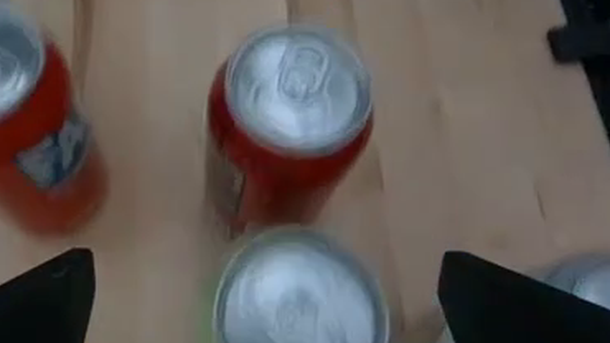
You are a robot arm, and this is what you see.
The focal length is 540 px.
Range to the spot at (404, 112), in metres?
It's roughly 0.347m from the lens.
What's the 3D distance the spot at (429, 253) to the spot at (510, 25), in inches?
Straight line: 7.1in.
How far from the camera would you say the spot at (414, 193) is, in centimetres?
The depth is 32.6cm.
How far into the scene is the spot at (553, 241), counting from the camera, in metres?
It's 0.329m away.
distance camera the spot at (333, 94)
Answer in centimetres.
Depth: 20.0cm.
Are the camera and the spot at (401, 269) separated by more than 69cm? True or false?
false
